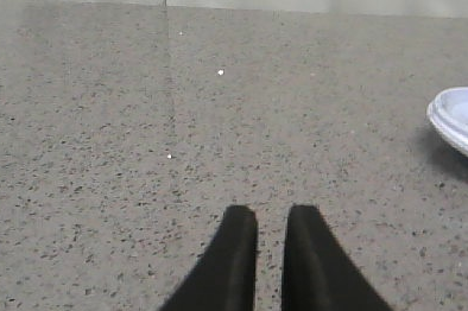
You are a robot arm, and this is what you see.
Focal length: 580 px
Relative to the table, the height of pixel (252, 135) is 0.0 cm.
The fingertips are 9.3 cm off the table.
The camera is 16.8 cm above the table.
